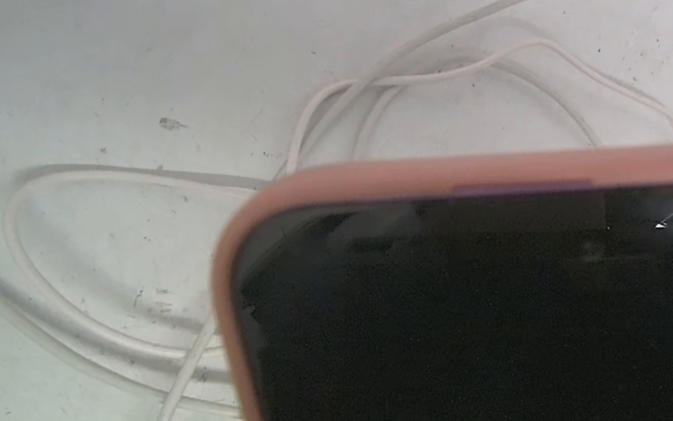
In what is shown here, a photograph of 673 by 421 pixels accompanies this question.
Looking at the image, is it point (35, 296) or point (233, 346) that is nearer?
point (233, 346)

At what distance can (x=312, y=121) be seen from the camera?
10.85 inches

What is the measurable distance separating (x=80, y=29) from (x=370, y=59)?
11.6cm

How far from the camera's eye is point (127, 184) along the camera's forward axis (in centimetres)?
26.4

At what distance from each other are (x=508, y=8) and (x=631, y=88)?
3.81 inches

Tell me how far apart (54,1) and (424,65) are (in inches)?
5.98

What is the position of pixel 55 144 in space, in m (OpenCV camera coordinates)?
(-0.103, -0.024, 0.260)

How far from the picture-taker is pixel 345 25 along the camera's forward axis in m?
0.279

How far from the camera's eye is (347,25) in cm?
27.9

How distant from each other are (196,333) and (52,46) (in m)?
0.121

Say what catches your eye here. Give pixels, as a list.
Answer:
- white charging cable (480, 69)

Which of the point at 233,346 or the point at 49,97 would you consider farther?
the point at 49,97

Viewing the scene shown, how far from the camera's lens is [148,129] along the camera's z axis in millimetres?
265

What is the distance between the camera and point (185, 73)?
26.8 centimetres

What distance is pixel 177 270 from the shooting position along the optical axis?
0.874 ft

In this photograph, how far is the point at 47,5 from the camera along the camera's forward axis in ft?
0.855

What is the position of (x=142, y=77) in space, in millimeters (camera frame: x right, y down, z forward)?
(-74, -52, 265)
